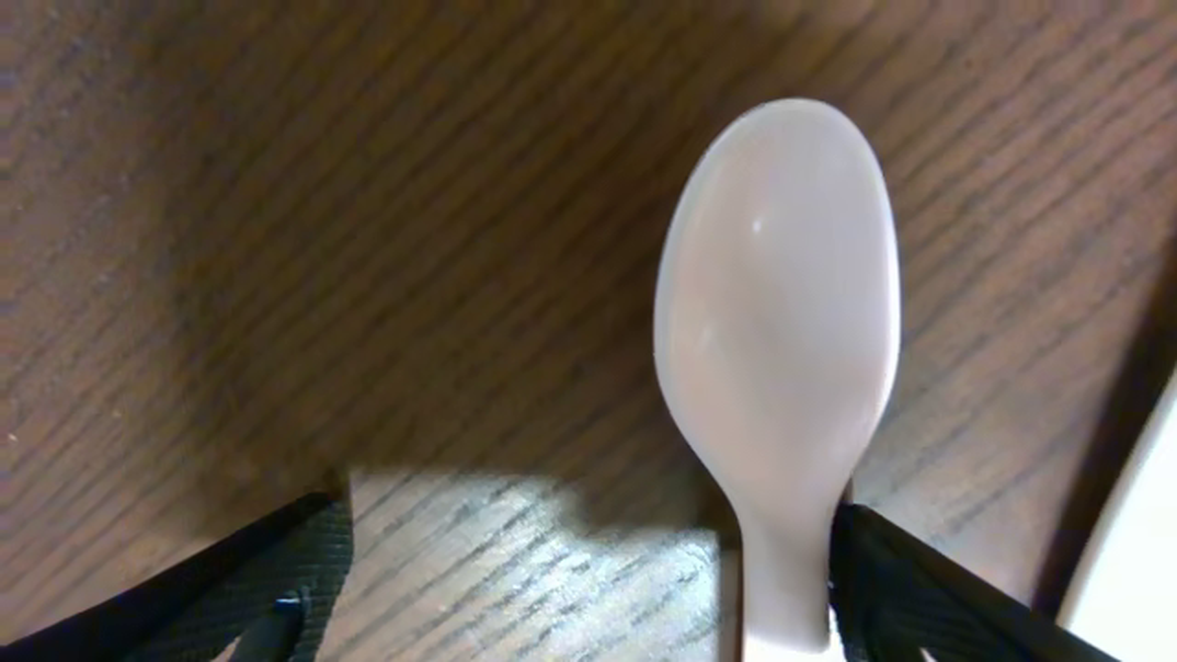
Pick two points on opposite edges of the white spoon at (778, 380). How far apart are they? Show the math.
Actual size ≈ 3.3 cm
Endpoints: (659, 380), (894, 380)
Apparent size = 894 − 659 = 235 px
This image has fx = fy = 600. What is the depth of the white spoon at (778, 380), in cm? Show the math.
Depth = focal length × actual size / apparent size = 600 × 3.3 / 235 = 8.4 cm
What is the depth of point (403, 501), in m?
0.095
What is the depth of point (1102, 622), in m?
0.091
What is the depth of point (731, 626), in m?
0.098
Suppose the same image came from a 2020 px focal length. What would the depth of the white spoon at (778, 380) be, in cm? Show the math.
Depth = focal length × actual size / apparent size = 2020 × 3.3 / 235 = 28.4 cm
